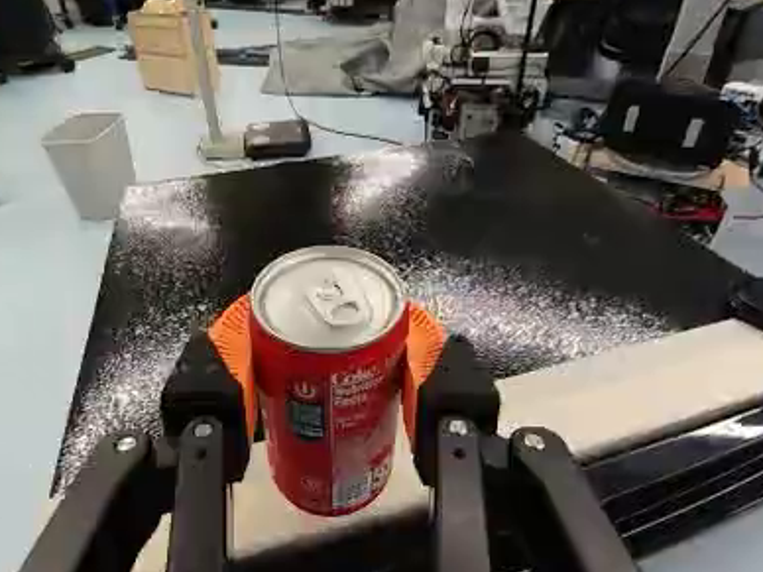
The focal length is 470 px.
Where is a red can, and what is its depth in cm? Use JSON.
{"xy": [327, 303], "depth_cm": 16.2}
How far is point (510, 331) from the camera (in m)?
0.31
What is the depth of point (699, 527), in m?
0.23
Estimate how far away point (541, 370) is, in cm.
27.6
